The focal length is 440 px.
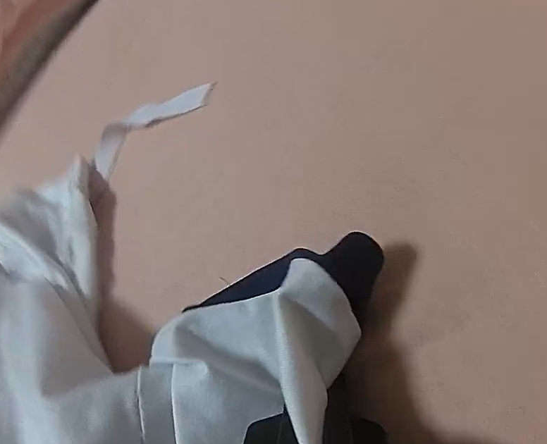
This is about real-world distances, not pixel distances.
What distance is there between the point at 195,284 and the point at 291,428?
10.4 centimetres

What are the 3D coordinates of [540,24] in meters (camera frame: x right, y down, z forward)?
(0.088, -0.072, 0.120)

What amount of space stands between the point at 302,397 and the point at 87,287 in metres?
0.18

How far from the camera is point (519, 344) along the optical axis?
95 mm

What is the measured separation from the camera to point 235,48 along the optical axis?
229 mm

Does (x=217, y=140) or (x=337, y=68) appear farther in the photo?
(x=217, y=140)

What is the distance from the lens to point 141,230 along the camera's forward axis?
0.22 metres

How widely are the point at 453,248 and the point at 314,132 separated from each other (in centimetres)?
7.5

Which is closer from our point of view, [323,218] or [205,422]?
[205,422]

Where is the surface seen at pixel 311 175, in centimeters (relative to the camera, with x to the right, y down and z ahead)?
(1.4, -1.7, 16.0)

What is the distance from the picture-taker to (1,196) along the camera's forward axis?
0.50m

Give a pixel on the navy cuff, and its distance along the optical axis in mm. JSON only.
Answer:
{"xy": [358, 267], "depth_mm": 121}

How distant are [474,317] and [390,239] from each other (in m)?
0.04

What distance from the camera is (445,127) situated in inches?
5.16

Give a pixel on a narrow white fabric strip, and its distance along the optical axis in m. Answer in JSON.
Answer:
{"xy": [157, 115], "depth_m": 0.256}

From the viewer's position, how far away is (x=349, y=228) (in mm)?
141

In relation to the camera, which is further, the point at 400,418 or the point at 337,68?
the point at 337,68

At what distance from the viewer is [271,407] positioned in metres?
0.11

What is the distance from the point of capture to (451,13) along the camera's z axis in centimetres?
14.5
